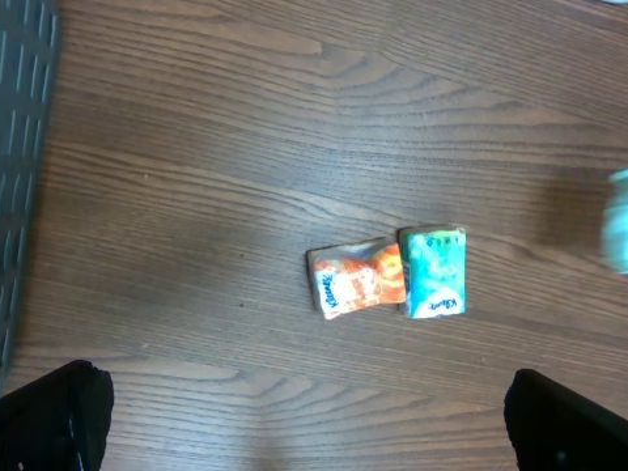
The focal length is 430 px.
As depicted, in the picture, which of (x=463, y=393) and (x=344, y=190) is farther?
(x=463, y=393)

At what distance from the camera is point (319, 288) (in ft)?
1.116

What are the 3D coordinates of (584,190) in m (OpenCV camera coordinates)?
(0.254, -0.042, 0.402)

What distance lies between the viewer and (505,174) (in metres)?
0.387

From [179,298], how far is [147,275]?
33mm

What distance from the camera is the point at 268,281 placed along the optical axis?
0.362 m

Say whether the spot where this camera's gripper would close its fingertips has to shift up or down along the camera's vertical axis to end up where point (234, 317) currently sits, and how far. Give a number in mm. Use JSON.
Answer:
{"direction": "down", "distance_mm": 36}

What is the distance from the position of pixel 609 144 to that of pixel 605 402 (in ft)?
0.852

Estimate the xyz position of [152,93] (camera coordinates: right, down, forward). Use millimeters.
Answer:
(-126, -111, 329)

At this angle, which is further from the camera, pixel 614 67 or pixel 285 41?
pixel 614 67

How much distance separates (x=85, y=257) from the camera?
13.20 inches

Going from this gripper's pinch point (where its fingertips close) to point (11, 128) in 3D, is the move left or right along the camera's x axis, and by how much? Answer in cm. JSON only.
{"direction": "left", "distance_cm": 17.6}

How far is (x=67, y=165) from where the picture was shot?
1.065 feet

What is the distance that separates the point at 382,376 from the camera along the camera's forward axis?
39.1 centimetres

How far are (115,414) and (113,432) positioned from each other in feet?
0.055

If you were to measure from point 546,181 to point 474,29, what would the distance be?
5.94 inches

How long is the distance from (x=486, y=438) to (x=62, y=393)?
436 mm

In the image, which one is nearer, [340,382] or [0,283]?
[0,283]

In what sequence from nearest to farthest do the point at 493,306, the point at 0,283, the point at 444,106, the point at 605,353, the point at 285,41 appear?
the point at 0,283 < the point at 285,41 < the point at 444,106 < the point at 493,306 < the point at 605,353

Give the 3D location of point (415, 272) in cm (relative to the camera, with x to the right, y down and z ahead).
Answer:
(8.4, 3.1, 35.3)

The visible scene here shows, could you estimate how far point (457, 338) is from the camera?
0.399 meters

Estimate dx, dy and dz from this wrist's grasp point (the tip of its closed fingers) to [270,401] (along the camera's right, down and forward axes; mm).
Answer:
(-36, 113, 281)

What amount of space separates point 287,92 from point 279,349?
21.8 centimetres

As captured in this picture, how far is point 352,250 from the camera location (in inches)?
14.46

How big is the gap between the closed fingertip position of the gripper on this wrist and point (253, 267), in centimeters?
26.8

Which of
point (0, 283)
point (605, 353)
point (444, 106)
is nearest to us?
point (0, 283)

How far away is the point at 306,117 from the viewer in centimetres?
35.1
